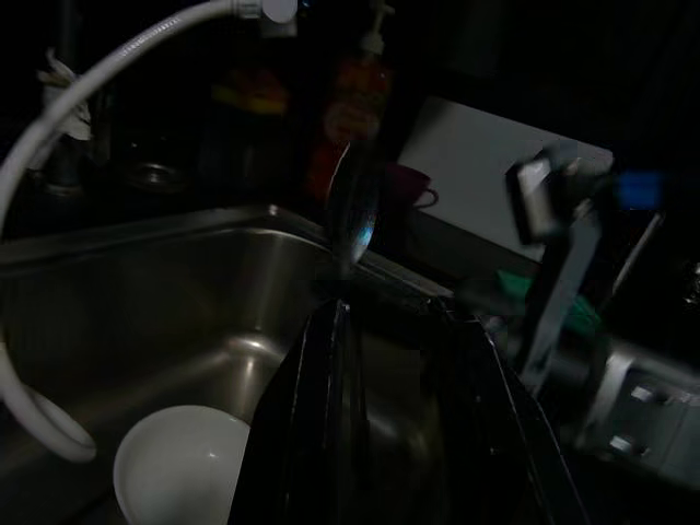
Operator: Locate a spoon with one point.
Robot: (x=354, y=209)
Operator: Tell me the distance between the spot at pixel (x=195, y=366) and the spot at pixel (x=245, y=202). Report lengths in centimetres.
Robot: 21.9
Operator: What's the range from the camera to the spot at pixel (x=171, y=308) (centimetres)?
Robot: 50.6
